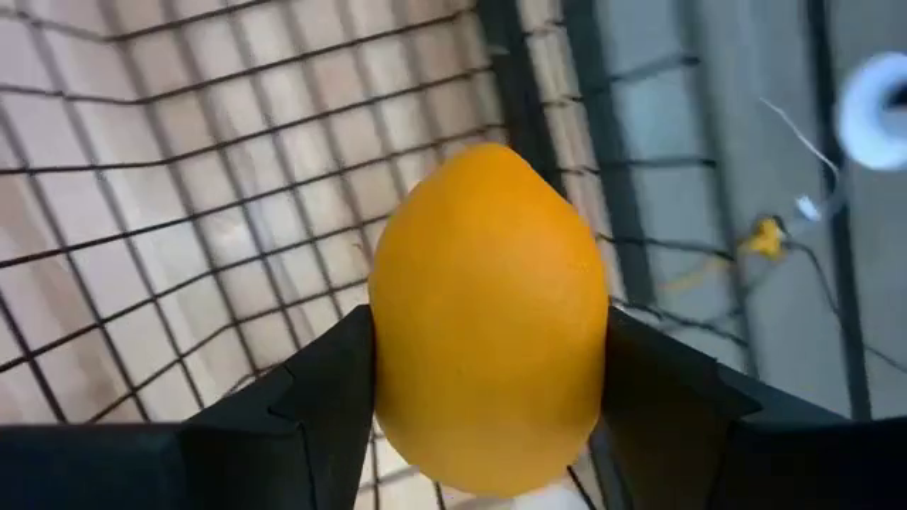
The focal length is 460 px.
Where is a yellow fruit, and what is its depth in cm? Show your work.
Position in the image: (489, 292)
Opposite edges: (375, 328), (606, 314)
Span in the image = √((606 − 375)² + (328 − 314)²) = 231 px
Actual span ≈ 4.5 cm
Distance from the camera = focal length × actual span ÷ span in the image = 460 × 4.5 ÷ 231 = 9.0 cm
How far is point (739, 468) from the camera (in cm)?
6.0
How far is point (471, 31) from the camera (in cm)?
23.0
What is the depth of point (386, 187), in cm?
23.5
